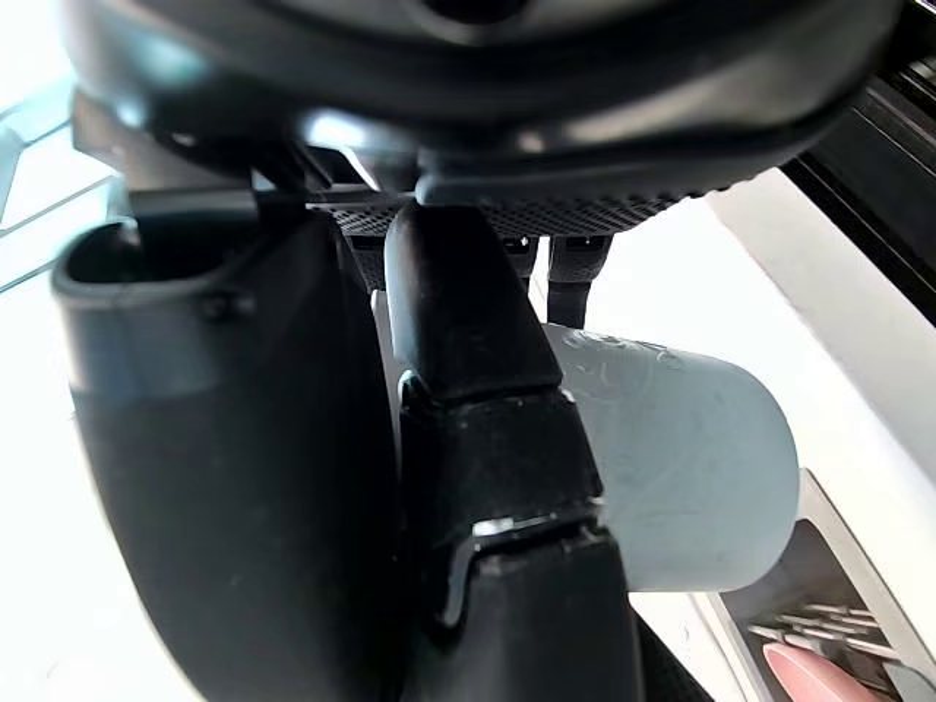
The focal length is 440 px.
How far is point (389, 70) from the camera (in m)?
0.042
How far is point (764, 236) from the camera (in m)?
0.221
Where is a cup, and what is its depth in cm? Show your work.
Location: (688, 468)
Opposite edges: (656, 345), (735, 588)
Size in the image = √((735 − 656)² + (588 − 345)²) = 256 px
True size ≈ 5.7 cm
Distance = focal length × true size / size in the image = 440 × 5.7 / 256 = 9.8 cm
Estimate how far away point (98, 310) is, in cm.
3.9
